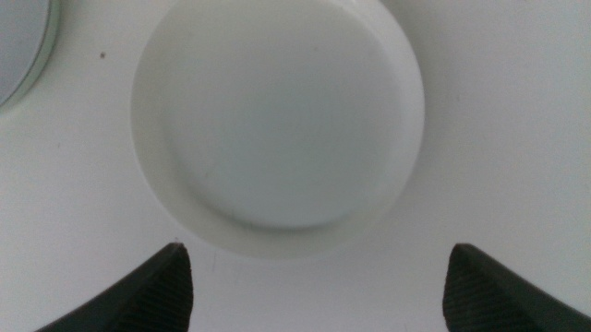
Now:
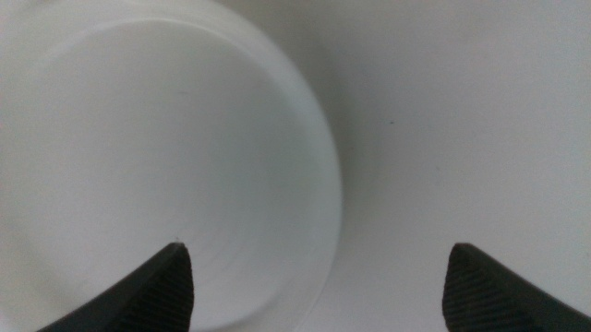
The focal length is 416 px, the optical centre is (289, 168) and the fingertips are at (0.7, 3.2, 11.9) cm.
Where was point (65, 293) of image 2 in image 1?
[189, 180]
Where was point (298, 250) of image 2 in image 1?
[368, 185]
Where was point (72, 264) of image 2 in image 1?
[199, 161]
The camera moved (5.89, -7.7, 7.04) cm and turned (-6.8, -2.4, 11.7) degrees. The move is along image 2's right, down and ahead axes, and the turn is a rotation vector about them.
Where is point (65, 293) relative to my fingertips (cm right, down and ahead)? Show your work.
Match in image 1: (189, 180)
Lens distortion: small
With the camera's turn undone = (189, 180) rotated by (6.8, 2.4, -11.7) degrees = (207, 149)
Disparity in y = 149 - 293 = -144 px
Pixels from centre = 149 - 168 = -19 px
Depth = (focal length × move down - pixels from centre × move ahead) / disparity = (416 × (-7.7) - (-19) × 7.04) / (-144) = (-3203.2 - (-133.76)) / (-144) = -3069.44 / (-144) = 21.3 cm
Right of the camera = (x - centre x) × depth / focal length = (65 - 289) × 21.3 / 416 = -11.5 cm
Down from the camera = (y - centre y) × depth / focal length = (293 - 168) × 21.3 / 416 = 6.4 cm
From the fingertips = (right, down, depth) - fingertips = (-11.5, 6.4, 21.3) - (0.7, 3.2, 11.9) = (-12.2, 3.2, 9.4) cm
Between the fingers? no
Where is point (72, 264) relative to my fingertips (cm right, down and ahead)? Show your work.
Match in image 1: (199, 161)
Lens distortion: small
With the camera's turn undone = (199, 161) rotated by (6.8, 2.4, -11.7) degrees = (212, 129)
Disparity in x = 212 - 72 = 140 px
Pixels from centre = 212 - 289 = -77 px
Depth = (focal length × move right - pixels from centre × move ahead) / disparity = (416 × 5.89 - (-77) × 7.04) / 140 = (2450.24 - (-542.08)) / 140 = 2992.32 / 140 = 21.4 cm
Right of the camera = (x - centre x) × depth / focal length = (72 - 289) × 21.4 / 416 = -11.2 cm
Down from the camera = (y - centre y) × depth / focal length = (264 - 168) × 21.4 / 416 = 4.9 cm
From the fingertips = (right, down, depth) - fingertips = (-11.2, 4.9, 21.4) - (0.7, 3.2, 11.9) = (-11.9, 1.7, 9.5) cm
Between the fingers? no
